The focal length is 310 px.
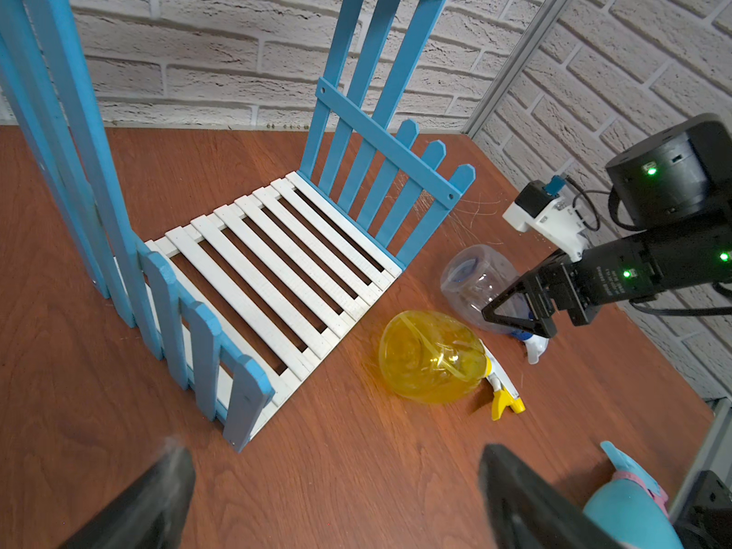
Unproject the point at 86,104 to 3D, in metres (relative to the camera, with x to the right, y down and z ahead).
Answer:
(-0.100, -0.057, 0.103)

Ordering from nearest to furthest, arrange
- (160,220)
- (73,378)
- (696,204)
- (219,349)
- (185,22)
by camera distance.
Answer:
1. (219,349)
2. (73,378)
3. (696,204)
4. (160,220)
5. (185,22)

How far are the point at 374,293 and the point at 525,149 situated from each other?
60.5cm

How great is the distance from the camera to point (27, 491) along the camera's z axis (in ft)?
0.629

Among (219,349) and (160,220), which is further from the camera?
(160,220)

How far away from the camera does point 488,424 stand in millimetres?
381

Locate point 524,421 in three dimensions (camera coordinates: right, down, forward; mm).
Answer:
(199, 175, 405)

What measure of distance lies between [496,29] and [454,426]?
2.348 ft

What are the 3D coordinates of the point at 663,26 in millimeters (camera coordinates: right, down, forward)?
(496, -391, 579)

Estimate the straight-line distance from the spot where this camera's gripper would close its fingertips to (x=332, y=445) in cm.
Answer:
22.6

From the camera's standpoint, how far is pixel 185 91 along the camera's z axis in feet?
1.451

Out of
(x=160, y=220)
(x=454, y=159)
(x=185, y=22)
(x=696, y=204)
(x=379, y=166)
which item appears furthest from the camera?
(x=454, y=159)

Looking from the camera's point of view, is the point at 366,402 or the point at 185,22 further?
the point at 185,22

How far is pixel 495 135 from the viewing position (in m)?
0.823

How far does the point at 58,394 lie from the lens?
0.225m

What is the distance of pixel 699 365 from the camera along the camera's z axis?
620 millimetres

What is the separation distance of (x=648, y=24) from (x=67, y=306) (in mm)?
932

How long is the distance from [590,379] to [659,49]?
0.543 meters

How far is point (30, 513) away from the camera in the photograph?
0.614ft

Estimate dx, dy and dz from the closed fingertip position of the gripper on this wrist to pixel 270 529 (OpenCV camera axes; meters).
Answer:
(-0.069, 0.141, 0.145)

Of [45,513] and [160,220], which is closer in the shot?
[45,513]

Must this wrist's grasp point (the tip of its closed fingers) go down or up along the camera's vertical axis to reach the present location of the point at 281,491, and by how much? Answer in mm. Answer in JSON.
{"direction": "down", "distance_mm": 122}

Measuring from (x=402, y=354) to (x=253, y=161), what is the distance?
35.2cm

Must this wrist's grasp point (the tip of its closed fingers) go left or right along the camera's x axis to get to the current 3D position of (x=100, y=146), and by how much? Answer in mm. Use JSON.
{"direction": "left", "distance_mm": 98}

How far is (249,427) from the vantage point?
18.9 centimetres

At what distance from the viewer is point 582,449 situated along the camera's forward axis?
1.367 ft

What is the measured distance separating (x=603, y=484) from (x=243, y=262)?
0.503 m
